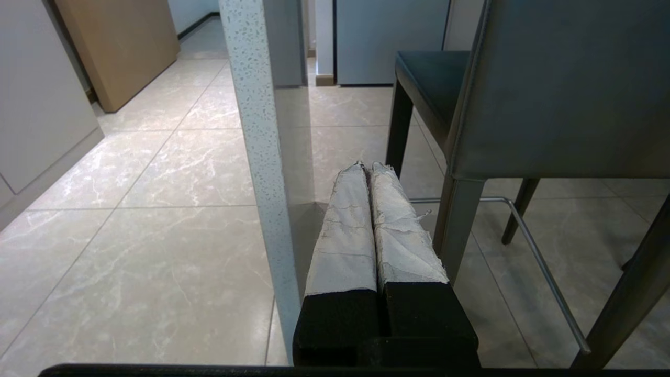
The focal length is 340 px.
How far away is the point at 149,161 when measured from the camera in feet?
4.552

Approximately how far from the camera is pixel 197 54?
257.5 centimetres

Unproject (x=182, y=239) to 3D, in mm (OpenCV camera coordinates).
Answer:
(-470, 145, 1038)

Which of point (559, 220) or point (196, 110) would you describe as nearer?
point (559, 220)

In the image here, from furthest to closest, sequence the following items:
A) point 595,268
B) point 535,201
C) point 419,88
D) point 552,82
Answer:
point 535,201 > point 595,268 > point 419,88 > point 552,82

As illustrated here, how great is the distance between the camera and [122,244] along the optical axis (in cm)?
102.1

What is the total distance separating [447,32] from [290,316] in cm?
193.3

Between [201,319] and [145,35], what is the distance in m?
1.955

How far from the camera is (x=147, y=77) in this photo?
2.059m

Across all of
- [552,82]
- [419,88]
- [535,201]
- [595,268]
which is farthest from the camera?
[535,201]

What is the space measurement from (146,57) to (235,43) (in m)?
2.165

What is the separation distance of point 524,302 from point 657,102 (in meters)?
0.659

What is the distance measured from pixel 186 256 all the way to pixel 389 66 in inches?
61.05

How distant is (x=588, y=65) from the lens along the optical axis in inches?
12.65

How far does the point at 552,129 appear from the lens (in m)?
0.362

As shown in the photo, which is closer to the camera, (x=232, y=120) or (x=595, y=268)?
(x=595, y=268)

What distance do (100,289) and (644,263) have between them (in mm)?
1175

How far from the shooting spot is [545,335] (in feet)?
2.597

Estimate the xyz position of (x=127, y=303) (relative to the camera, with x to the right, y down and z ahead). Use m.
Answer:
(-0.530, 0.284, 0.858)

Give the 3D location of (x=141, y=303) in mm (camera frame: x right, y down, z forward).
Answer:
(-495, 284, 858)

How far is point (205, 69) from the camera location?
7.522 feet

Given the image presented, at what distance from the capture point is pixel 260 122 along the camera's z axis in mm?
362

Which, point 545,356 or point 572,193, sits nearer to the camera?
point 545,356
